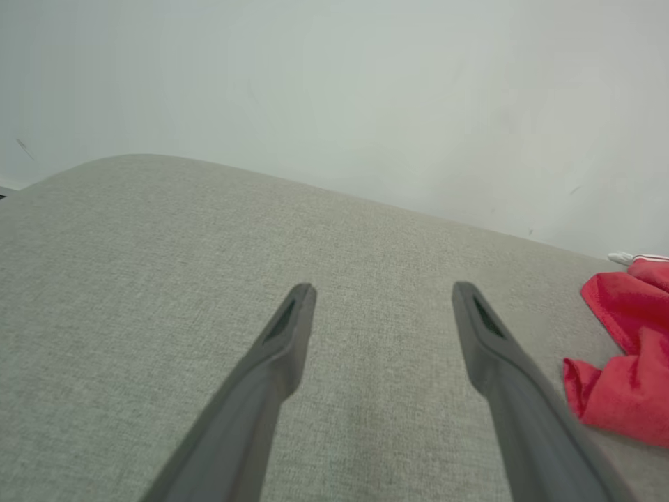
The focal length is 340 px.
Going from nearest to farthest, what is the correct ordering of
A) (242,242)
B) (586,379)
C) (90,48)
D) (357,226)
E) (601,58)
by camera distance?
(586,379) < (242,242) < (357,226) < (601,58) < (90,48)

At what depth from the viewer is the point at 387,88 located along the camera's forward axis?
0.535 m

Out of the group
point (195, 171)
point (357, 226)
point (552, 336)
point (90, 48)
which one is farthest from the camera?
point (90, 48)

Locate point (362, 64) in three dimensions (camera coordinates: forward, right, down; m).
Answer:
(0.526, 0.044, -0.284)

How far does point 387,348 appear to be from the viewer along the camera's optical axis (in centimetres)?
18.9

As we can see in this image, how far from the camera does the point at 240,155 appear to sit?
2.120ft

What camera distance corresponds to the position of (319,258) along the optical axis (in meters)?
0.254

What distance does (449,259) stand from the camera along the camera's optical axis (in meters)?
0.280

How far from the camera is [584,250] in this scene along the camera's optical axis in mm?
609

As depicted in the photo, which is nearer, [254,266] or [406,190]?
[254,266]

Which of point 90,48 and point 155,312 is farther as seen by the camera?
point 90,48

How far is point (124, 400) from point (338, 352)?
99 millimetres

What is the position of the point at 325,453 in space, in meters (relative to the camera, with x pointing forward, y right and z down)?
(0.142, -0.004, 0.086)

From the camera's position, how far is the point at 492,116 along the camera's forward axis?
1.726ft

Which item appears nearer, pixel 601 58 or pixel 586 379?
pixel 586 379

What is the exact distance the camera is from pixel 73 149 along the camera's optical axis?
71.0cm

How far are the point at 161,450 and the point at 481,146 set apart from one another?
579mm

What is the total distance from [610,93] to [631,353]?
471 mm

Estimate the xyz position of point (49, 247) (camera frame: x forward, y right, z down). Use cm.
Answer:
(23.9, -18.6, -0.2)

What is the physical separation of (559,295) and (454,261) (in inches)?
3.57

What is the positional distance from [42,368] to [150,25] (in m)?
0.585

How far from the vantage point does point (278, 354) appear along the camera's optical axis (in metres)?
0.078
